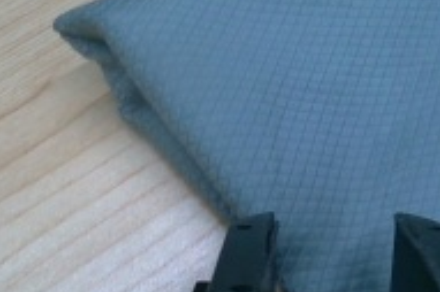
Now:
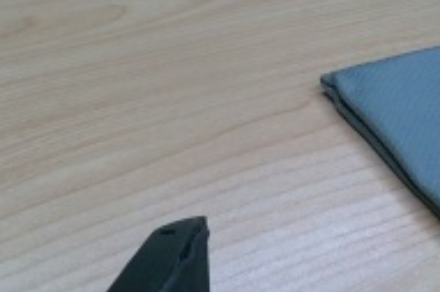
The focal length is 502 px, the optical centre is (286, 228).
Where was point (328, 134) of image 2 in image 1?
[80, 129]
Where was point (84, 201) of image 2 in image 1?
out of view
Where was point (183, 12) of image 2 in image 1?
out of view
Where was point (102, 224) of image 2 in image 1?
out of view
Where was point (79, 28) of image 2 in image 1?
out of view
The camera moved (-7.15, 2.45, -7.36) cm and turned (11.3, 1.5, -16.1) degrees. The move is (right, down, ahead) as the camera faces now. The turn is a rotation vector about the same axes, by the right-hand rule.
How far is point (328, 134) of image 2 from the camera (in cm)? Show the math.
Match in image 1: (80, 129)
Lens distortion: small
Corrected for the turn = (80, 129) rotated by (-11.3, -1.5, 16.1) degrees = (92, 174)
Disparity in x = 92 - 328 = -236 px
Pixels from centre = 92 - 286 = -194 px
Depth = (focal length * move right - pixels from centre * move ahead) / disparity = (502 * (-7.15) - (-194) * (-7.36)) / (-236) = (-3589.3 - 1427.84) / (-236) = -5017.14 / (-236) = 21.3 cm
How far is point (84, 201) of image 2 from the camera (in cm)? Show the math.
Match in image 1: out of view, so can't triangulate
Estimated depth ~ 17.2 cm
